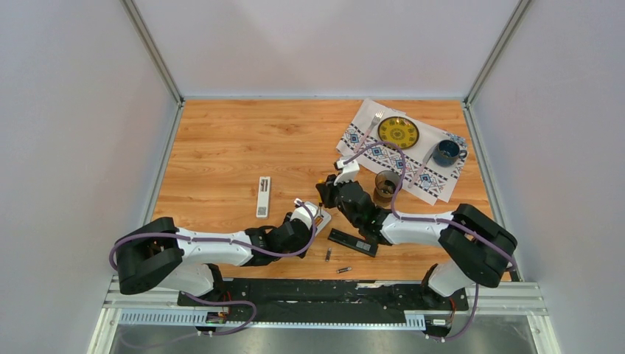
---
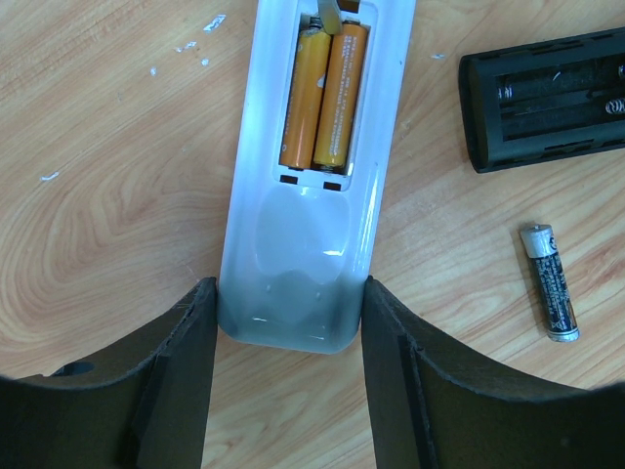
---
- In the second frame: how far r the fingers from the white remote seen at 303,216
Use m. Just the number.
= 0.029
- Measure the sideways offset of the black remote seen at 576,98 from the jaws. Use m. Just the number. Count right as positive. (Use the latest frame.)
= 0.098
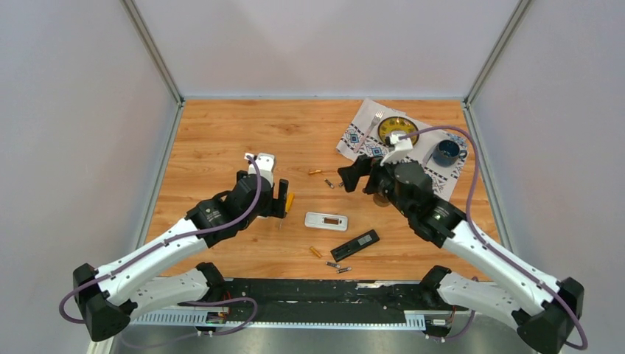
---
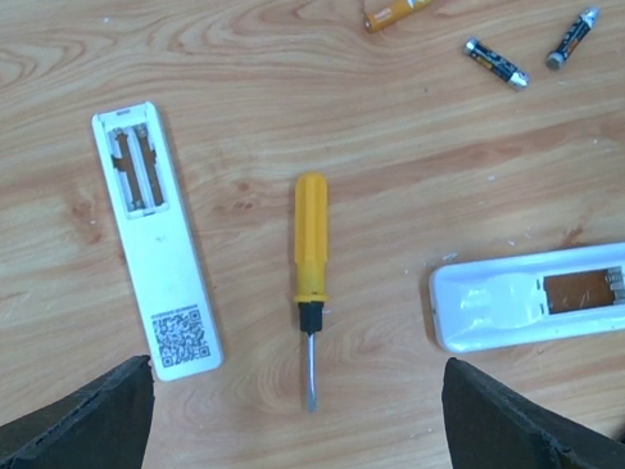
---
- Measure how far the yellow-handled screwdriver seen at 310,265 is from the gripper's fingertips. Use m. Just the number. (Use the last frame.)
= 0.161
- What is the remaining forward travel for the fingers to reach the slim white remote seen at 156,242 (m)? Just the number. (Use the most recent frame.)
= 0.129
